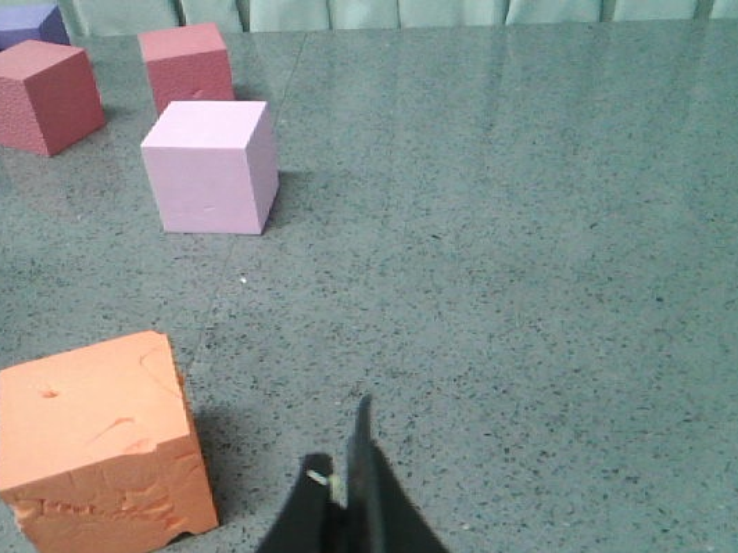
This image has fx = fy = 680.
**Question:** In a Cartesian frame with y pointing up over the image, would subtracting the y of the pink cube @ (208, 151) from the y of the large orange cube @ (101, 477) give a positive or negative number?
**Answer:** negative

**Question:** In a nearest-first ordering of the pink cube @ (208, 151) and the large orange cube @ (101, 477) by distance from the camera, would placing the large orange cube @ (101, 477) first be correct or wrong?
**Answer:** correct

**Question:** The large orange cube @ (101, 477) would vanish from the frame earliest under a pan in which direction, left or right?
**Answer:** right

